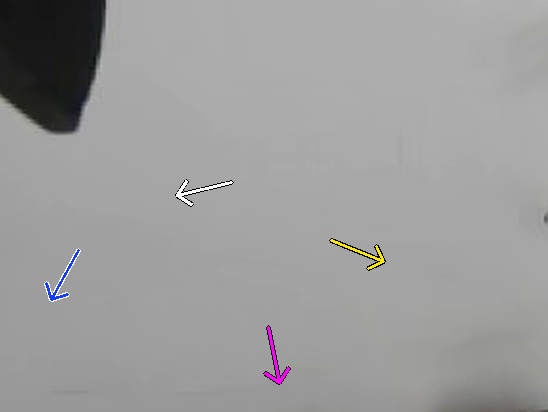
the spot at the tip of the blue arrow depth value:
40.9cm
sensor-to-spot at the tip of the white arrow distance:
37.7cm
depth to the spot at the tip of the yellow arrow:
39.4cm
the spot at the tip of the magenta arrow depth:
43.7cm
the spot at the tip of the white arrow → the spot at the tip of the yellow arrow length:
9.0cm
